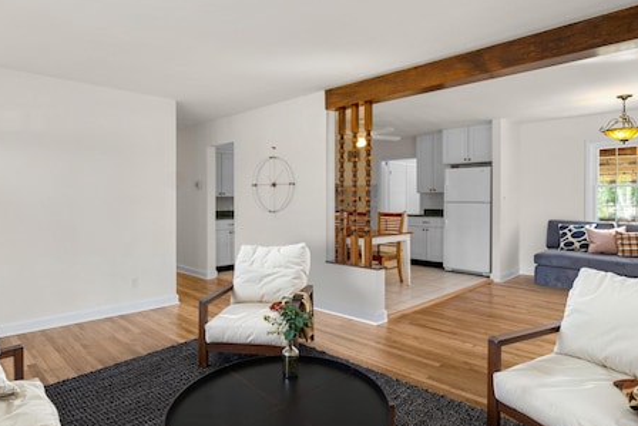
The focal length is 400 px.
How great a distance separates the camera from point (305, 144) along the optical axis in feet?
15.7

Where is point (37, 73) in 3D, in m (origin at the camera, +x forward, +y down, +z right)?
(3.95, -1.38, -2.77)

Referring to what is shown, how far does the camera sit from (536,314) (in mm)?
4473

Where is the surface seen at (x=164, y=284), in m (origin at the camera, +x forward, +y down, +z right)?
(4.98, 0.87, -1.91)

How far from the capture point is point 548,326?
2.29 meters

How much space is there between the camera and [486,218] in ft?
21.0

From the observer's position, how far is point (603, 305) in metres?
2.13

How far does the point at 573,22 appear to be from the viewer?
110 inches

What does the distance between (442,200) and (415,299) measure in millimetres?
3147

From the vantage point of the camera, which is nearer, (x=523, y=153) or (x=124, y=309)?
(x=124, y=309)

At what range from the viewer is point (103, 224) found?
447cm

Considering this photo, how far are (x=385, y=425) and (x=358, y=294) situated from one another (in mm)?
2604

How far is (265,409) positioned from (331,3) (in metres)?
2.35

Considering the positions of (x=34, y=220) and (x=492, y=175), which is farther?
(x=492, y=175)

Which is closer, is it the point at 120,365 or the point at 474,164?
the point at 120,365

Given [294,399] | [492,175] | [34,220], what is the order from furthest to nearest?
[492,175] > [34,220] > [294,399]

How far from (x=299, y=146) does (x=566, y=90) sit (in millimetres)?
3113

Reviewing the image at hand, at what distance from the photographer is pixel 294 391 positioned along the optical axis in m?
2.04

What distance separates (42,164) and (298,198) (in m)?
2.69

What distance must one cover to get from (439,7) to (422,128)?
4.60 meters

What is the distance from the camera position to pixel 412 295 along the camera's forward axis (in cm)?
526

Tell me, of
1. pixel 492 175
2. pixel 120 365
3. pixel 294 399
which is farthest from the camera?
pixel 492 175

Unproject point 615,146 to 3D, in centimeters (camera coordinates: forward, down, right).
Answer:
(583, -99, 438)
